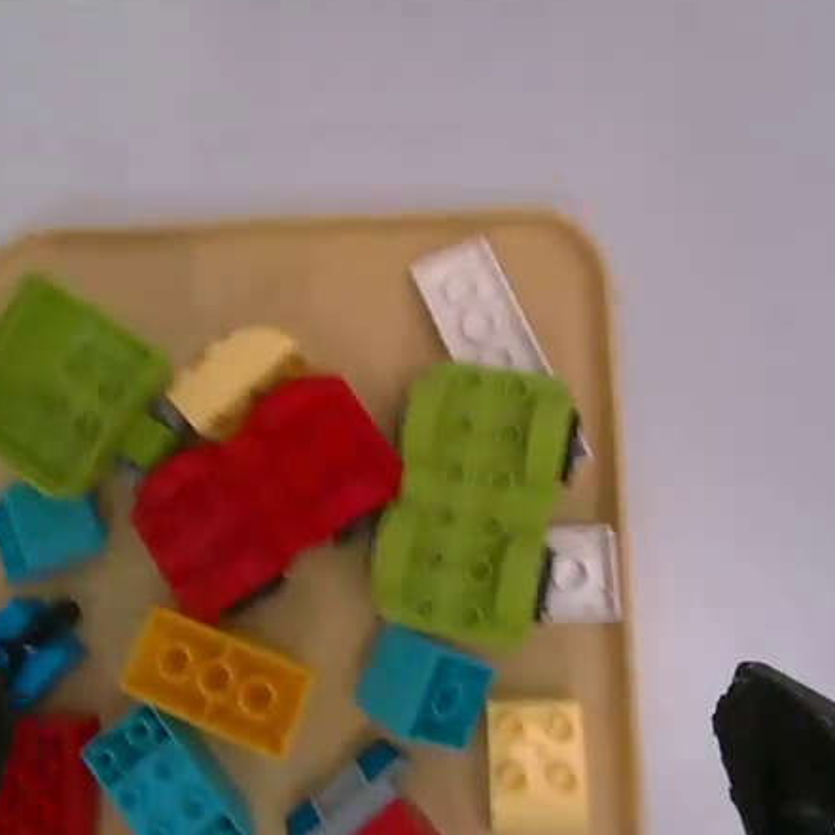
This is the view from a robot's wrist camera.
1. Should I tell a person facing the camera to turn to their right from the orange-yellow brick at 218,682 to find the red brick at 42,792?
Yes.
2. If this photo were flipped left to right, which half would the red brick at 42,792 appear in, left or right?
Right.
